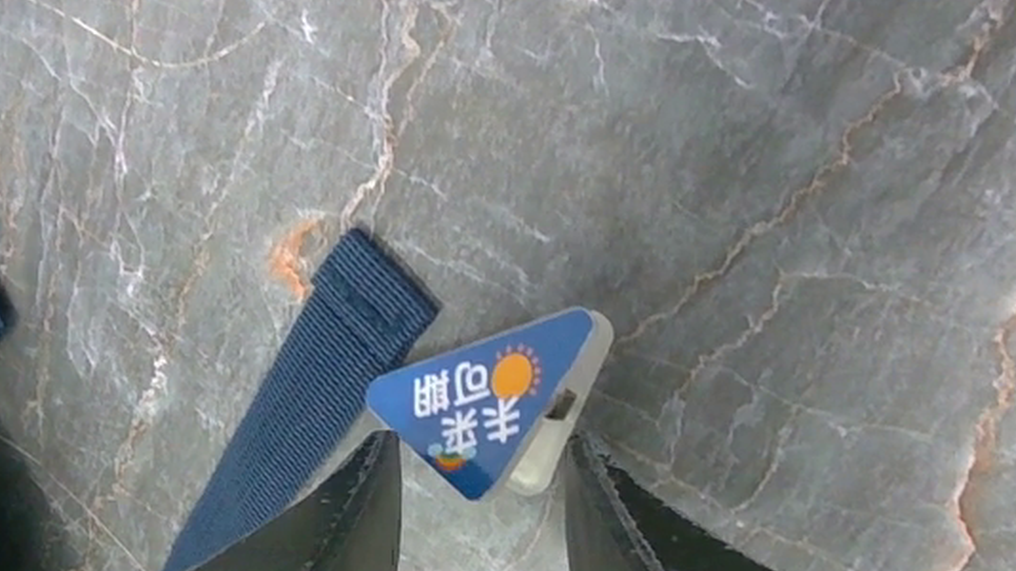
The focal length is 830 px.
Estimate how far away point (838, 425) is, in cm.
13.1
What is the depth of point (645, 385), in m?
0.144
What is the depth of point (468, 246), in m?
0.155
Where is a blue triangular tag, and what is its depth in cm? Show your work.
Pixel: (465, 400)
Edges: (416, 454), (534, 321)
Apparent size = √((534 − 416)² + (454 − 321)²) = 178 px
True size ≈ 3.3 cm
Distance = focal length × true size ÷ apparent size = 830 × 3.3 ÷ 178 = 15.4 cm
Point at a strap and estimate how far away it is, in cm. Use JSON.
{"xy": [370, 313], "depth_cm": 16.5}
